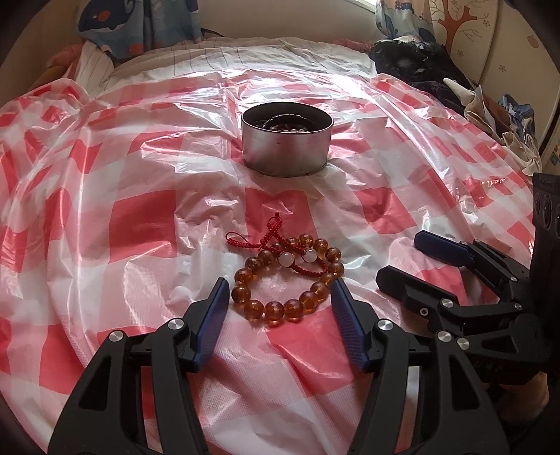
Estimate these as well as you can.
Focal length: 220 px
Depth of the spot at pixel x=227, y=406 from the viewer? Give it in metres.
0.07 m, roughly.
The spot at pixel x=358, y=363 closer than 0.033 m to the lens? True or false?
False
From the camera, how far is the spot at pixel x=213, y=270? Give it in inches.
The camera is 5 in from the spot at pixel x=213, y=270.
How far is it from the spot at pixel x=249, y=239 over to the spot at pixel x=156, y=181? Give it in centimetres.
Close to 9 cm.
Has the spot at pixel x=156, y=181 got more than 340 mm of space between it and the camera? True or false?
False
